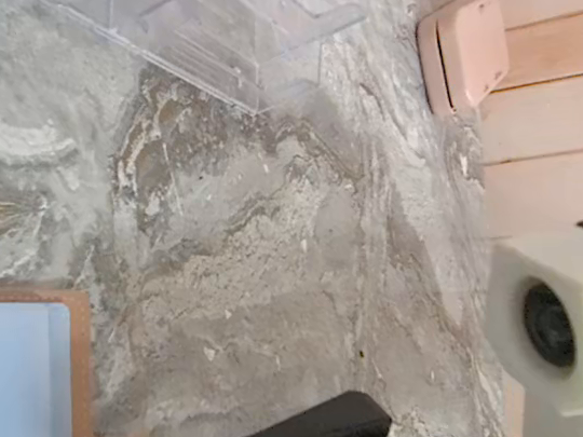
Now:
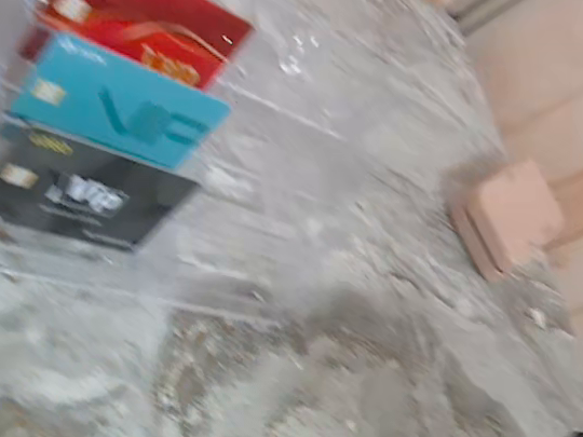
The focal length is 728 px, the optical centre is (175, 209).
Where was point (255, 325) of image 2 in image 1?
[229, 107]
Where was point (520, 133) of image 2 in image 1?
out of view
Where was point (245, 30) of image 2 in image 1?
out of view
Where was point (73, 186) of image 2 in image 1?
out of view
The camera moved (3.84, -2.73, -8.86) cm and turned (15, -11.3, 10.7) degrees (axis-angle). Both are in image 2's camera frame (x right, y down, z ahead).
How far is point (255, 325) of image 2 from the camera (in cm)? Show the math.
Same point in image 1: (229, 107)
Lens distortion: small, but non-square pixels can throw off triangulation
Depth by eye: about 37.8 cm
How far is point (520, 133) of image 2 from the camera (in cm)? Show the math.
Same point in image 1: out of view, so can't triangulate
Depth by eye: about 77.2 cm
